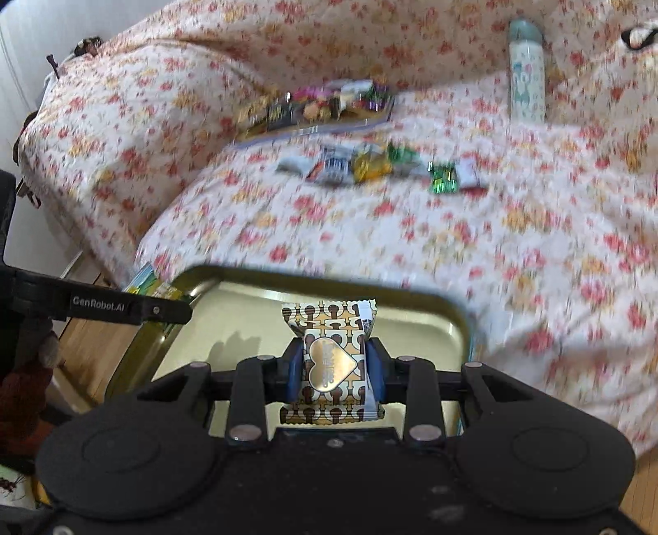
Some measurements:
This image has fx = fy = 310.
[request] What's the spatial distance between point (x=288, y=138) and point (x=345, y=253), in centimetres?
[reply] That's roughly 30.9 centimetres.
[request] Between point (x=210, y=330) and point (x=170, y=245), which is further from where the shot was taken?
[reply] Point (x=170, y=245) is the farther one.
[request] Depth to point (x=435, y=280), please. Report lengths in centimetres.
[reply] That's 25.8 centimetres.
[request] How far into the scene is point (x=112, y=79), counting from the camera, in centimetres?
[reply] Roughly 41.8 centimetres.
[request] Give the depth of point (x=288, y=138) relative to the camera. Report lengths in centimetres.
[reply] Roughly 50.6 centimetres from the viewpoint.
